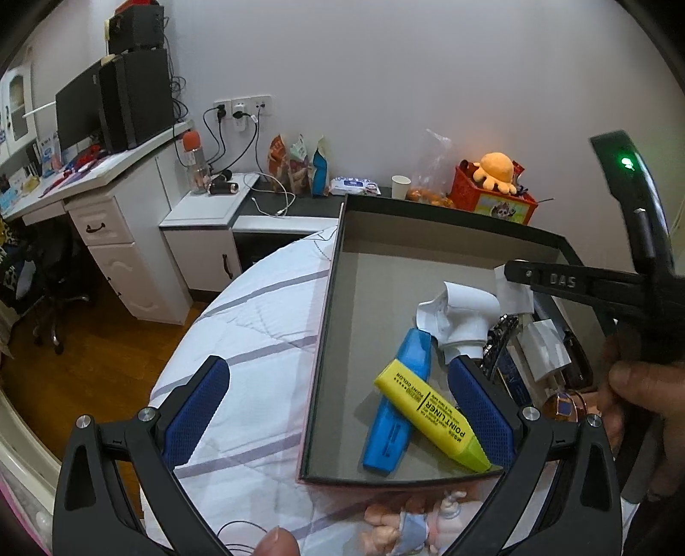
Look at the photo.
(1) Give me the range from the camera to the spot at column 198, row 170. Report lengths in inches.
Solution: 34.3in
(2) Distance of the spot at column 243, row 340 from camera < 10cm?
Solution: nope
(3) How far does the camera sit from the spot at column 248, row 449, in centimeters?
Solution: 13.8cm
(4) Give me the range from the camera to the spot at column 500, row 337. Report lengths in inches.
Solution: 6.7in
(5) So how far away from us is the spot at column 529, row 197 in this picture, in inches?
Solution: 33.2in
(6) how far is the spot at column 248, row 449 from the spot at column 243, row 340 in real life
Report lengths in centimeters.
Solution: 8.6cm
